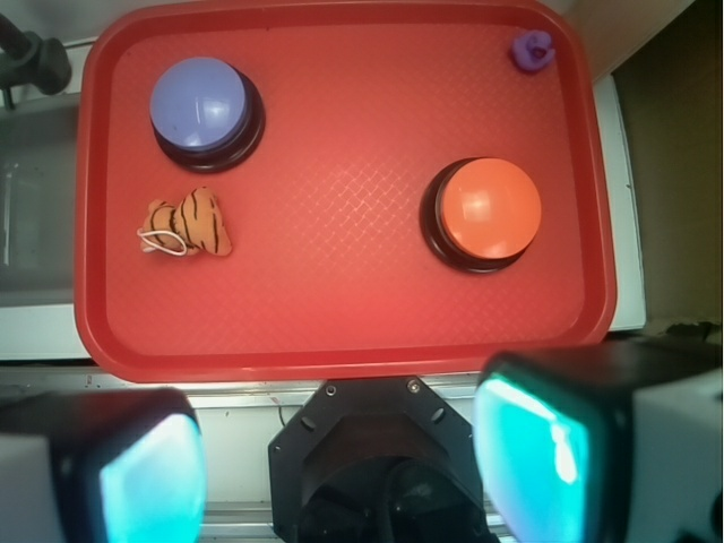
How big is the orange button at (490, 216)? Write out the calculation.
True size ~ 7.1 cm
Edges: (490, 158), (490, 258)
Apparent size = 258 - 158 = 100 px
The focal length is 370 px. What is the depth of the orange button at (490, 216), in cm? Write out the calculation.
Distance from the camera = focal length * true size / apparent size = 370 * 7.1 / 100 = 26.3 cm
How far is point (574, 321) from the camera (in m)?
0.293
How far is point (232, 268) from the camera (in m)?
0.289
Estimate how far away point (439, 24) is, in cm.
30.5
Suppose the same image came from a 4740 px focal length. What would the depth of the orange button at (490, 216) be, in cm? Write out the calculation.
Distance from the camera = focal length * true size / apparent size = 4740 * 7.1 / 100 = 336.5 cm
